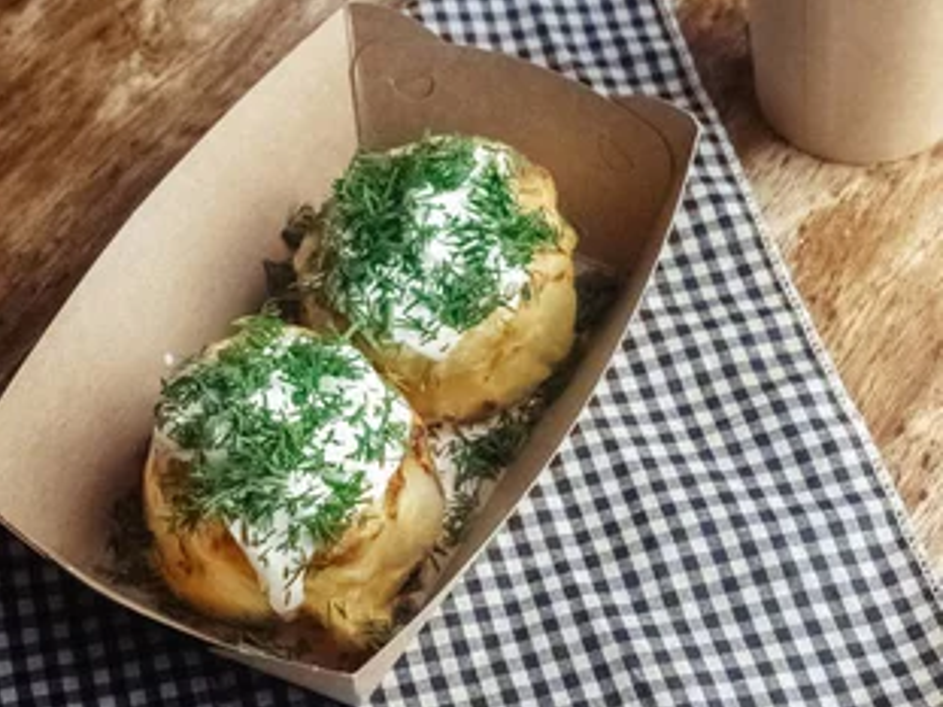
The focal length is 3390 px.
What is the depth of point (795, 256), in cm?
84.6
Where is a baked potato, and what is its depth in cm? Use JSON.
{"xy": [289, 483], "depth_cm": 74.9}
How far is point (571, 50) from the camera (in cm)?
90.2
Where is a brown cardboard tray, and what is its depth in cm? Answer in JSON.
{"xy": [225, 253], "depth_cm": 83.5}
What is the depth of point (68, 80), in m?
0.914
